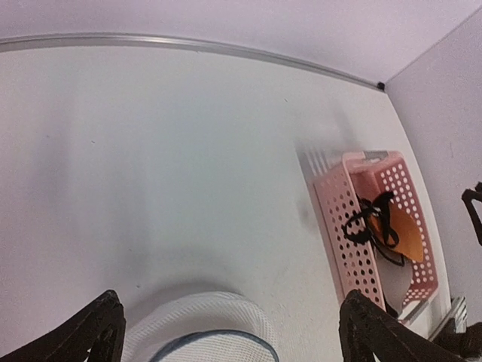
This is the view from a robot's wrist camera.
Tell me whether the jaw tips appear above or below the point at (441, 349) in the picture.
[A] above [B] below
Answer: A
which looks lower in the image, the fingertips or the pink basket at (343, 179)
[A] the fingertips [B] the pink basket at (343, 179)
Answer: A
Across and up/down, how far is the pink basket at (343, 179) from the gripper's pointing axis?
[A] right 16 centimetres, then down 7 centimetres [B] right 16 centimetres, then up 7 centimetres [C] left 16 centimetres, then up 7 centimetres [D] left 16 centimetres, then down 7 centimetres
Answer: A
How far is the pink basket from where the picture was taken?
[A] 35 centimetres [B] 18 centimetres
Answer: A
